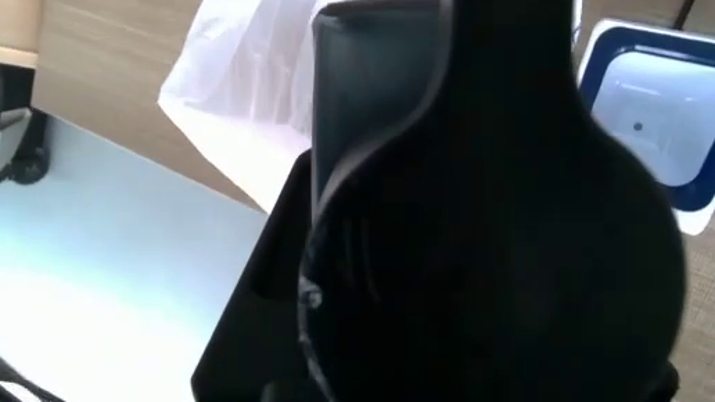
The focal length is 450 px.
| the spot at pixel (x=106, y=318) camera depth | 1657 millimeters. |
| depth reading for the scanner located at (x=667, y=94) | 243 millimeters. |
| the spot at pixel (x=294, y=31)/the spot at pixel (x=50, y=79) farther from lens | The spot at pixel (x=50, y=79). |
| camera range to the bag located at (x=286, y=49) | 369 millimeters. |
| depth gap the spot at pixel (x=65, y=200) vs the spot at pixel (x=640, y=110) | 1458 millimeters. |
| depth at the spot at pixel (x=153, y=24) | 492 millimeters. |
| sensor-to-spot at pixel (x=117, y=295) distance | 1623 millimeters. |
